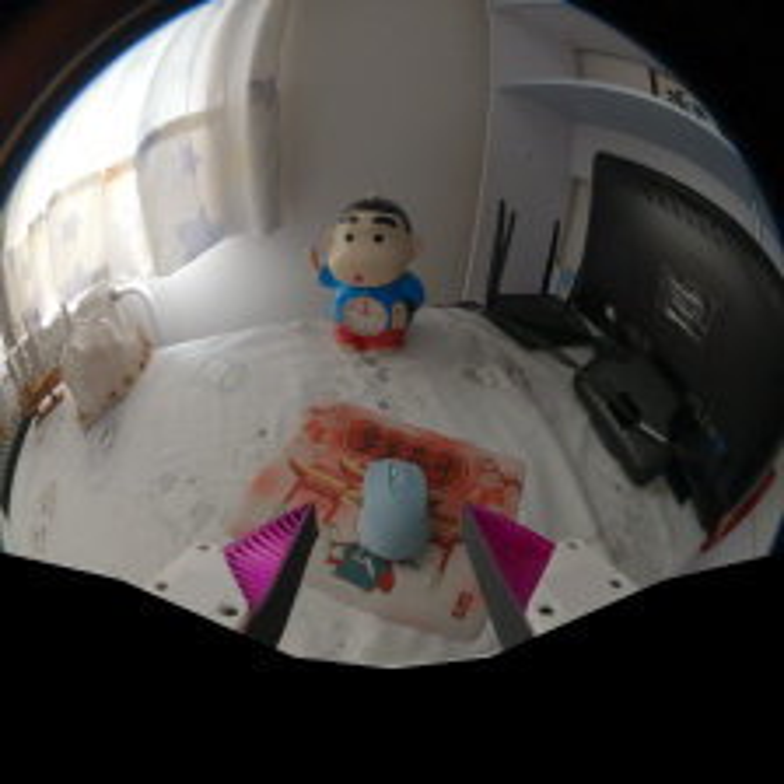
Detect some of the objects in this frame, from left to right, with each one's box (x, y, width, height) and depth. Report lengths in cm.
red mouse pad: [228, 402, 297, 238], 22.1 cm
cartoon boy figurine: [312, 192, 115, 162], 32.6 cm
light blue computer mouse: [357, 458, 73, 102], 23.2 cm

